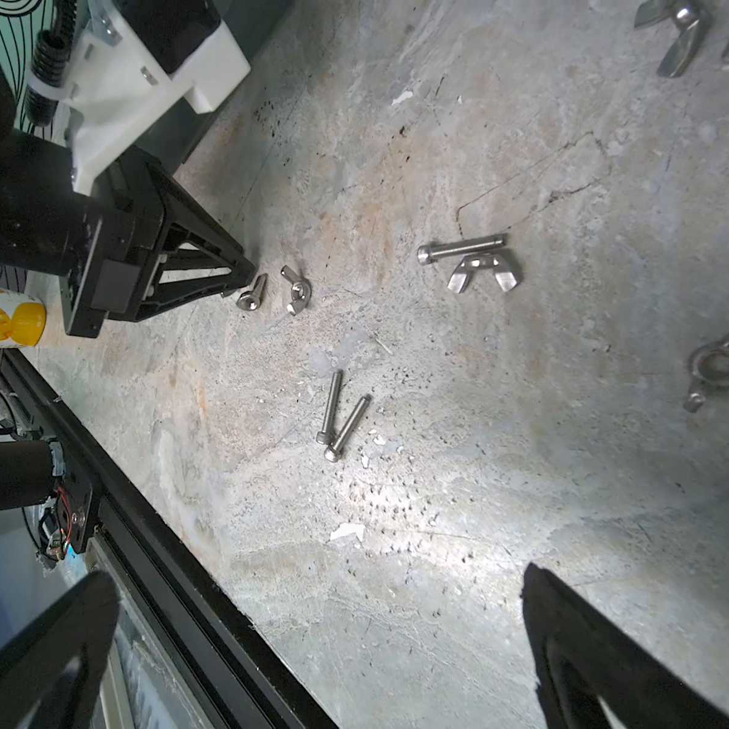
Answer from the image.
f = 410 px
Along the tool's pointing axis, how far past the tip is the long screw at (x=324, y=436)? Approximately 4.4 inches.
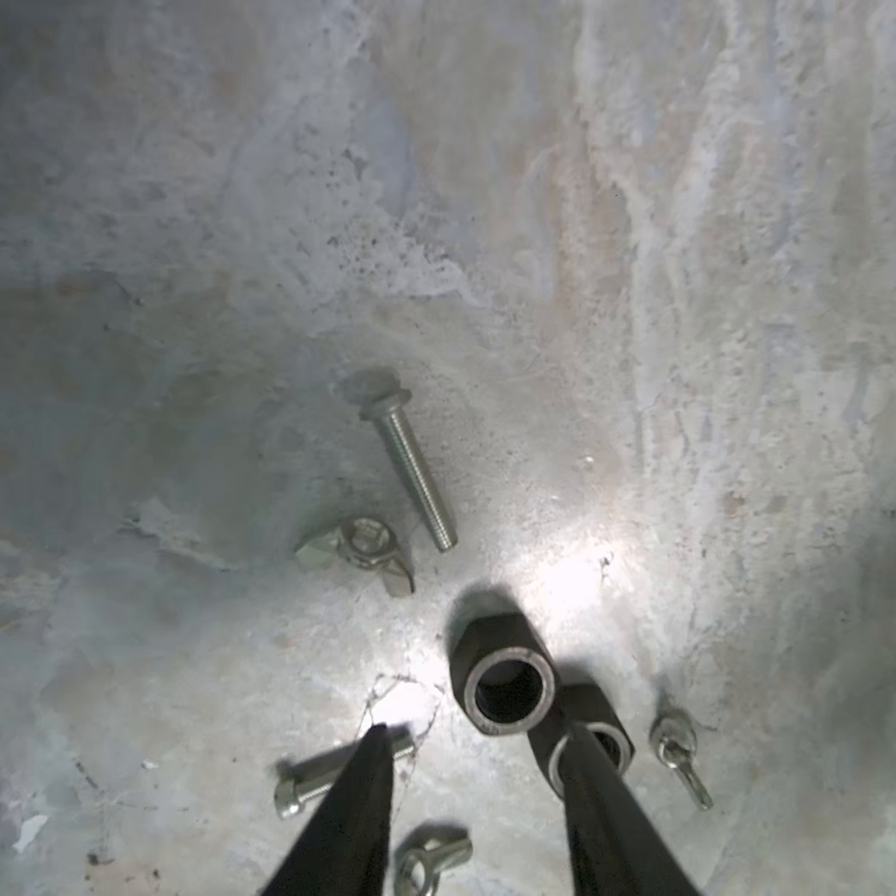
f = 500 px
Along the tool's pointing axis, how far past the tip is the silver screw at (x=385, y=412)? Approximately 1.6 inches.
